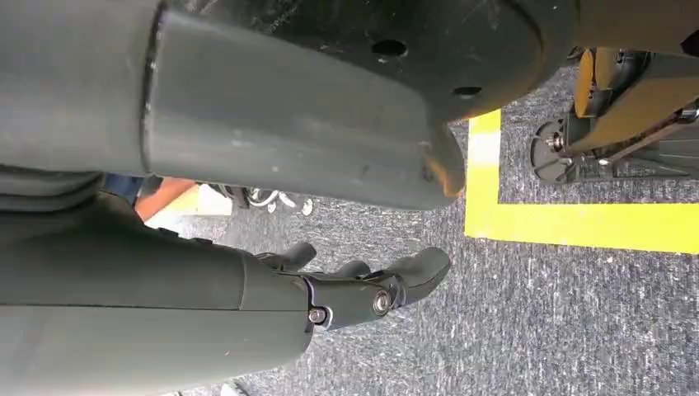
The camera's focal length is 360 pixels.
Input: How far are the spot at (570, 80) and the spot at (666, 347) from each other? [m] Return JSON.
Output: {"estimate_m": 0.40}
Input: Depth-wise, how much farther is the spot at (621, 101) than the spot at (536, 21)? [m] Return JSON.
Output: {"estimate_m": 0.17}
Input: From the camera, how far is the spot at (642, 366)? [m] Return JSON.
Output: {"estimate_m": 0.47}
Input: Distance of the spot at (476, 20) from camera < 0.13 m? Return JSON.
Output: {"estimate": true}
